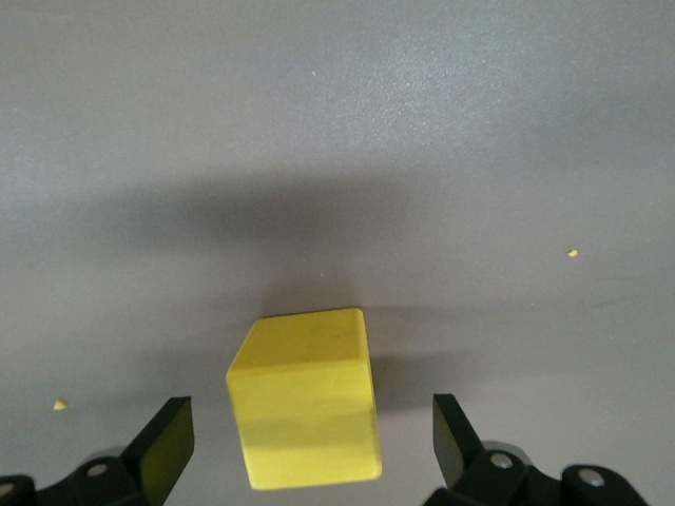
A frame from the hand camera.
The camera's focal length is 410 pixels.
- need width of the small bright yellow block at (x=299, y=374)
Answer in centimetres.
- Somewhere near 5.0 centimetres.
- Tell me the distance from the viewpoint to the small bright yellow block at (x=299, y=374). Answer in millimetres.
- The depth is 141 millimetres.
